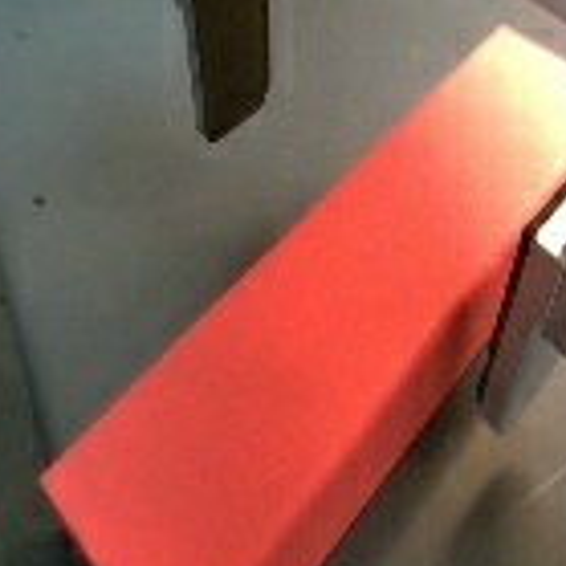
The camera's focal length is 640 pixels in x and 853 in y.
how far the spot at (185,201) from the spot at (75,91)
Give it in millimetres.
60
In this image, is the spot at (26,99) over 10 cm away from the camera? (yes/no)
yes
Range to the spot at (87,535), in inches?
4.3
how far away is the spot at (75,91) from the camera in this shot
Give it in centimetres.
22.2
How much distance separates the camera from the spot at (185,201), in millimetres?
190
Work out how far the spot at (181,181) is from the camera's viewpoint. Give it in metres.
0.195
